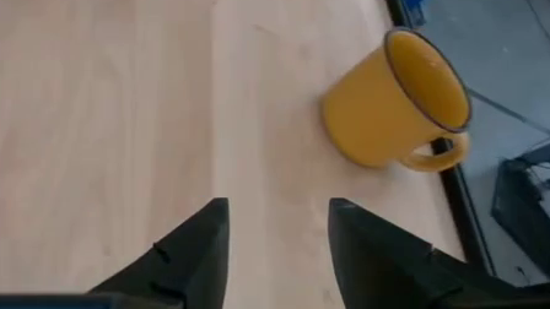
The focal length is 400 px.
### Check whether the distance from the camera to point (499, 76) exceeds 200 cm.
yes

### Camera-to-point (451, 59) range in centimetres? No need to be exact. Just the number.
287

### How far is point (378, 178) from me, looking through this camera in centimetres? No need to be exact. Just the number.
42

